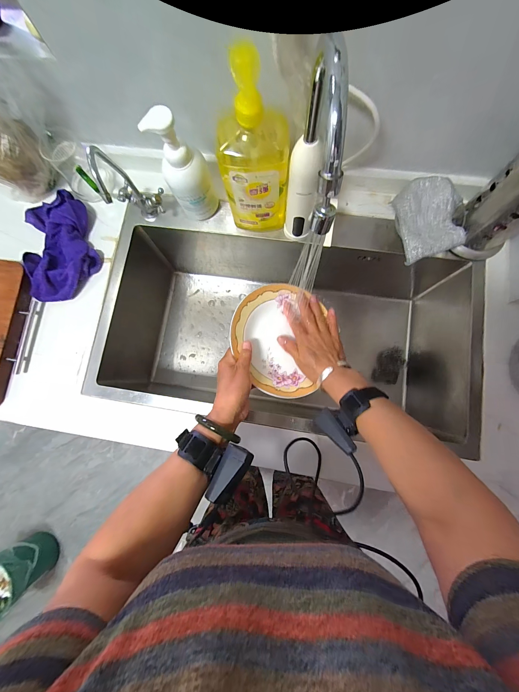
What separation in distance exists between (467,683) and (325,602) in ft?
0.259

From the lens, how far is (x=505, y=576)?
0.190 m

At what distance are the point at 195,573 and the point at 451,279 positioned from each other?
67.9 centimetres

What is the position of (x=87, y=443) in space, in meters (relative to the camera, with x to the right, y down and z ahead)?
(-0.811, 0.460, 1.246)

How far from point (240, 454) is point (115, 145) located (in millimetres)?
641

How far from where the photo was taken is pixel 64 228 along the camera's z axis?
0.535 meters

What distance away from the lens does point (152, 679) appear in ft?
0.473

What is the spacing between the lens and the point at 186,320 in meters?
0.757

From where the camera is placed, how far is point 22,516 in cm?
129.5

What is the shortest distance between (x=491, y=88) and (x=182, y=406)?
0.776 m

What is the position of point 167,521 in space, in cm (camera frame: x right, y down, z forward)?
(-10.4, 19.9, 30.0)

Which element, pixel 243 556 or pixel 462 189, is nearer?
pixel 243 556

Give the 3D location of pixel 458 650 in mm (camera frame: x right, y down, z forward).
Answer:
(118, 180, 157)

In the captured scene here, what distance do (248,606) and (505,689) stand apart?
5.57 inches

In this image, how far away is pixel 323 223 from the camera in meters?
0.279

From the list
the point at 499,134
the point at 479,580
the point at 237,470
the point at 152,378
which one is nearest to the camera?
the point at 479,580

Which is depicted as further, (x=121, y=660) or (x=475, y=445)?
(x=475, y=445)

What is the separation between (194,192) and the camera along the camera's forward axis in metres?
0.491

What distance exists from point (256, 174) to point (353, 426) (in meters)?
0.395

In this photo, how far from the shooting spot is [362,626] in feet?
0.556

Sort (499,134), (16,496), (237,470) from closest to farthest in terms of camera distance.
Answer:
(237,470), (499,134), (16,496)

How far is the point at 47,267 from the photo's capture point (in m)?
0.532

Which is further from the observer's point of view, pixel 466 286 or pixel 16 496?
pixel 16 496
